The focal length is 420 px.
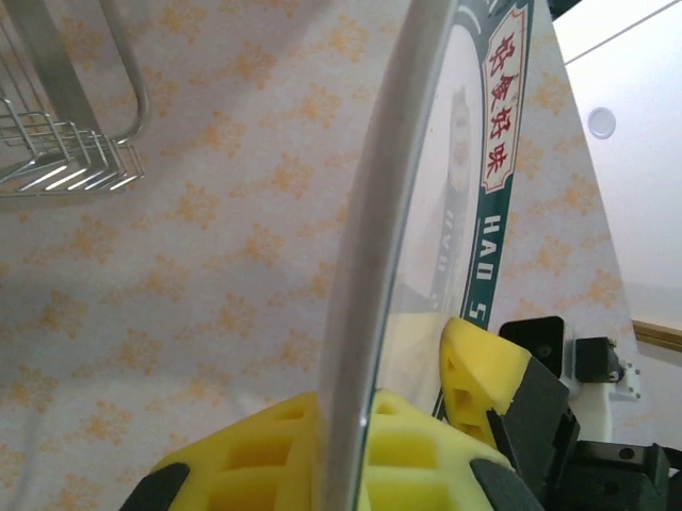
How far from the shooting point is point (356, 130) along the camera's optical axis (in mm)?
535

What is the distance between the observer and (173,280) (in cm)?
50.7

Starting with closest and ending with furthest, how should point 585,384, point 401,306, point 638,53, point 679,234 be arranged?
point 401,306 < point 585,384 < point 679,234 < point 638,53

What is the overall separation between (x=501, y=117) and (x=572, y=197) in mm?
500

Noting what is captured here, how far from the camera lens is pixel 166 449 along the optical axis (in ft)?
1.696

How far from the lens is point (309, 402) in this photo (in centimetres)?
8.2

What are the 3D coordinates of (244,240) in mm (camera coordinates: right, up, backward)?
(-113, 20, -519)

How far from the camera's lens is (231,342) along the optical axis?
523mm

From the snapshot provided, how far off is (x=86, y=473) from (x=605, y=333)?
720 mm

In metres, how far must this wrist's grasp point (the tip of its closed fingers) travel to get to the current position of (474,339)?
0.096

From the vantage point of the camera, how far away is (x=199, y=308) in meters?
0.514

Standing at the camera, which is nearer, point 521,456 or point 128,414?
point 521,456

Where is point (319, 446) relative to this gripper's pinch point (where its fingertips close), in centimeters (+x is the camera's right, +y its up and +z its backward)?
(-0.4, 0.5, 2.9)

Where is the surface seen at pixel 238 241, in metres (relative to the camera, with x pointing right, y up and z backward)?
(-0.121, 0.019, -0.518)

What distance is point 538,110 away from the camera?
0.566 m

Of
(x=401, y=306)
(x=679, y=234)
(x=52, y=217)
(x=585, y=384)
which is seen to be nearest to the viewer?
(x=401, y=306)

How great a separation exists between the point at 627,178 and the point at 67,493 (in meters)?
1.635

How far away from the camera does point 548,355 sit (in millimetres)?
230

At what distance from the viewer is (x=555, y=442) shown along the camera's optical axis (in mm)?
179

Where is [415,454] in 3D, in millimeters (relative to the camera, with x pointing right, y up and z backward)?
(14, -34, -72)

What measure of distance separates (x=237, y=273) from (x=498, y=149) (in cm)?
40.3

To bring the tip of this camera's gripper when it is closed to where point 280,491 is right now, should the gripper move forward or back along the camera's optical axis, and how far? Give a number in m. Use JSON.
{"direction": "back", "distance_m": 0.035}

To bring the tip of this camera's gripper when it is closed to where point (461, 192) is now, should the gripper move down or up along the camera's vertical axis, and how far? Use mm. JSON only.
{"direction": "up", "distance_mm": 60}

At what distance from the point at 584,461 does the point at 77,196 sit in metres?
0.532

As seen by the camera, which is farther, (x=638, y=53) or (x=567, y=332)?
(x=638, y=53)

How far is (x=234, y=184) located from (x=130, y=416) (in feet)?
1.019
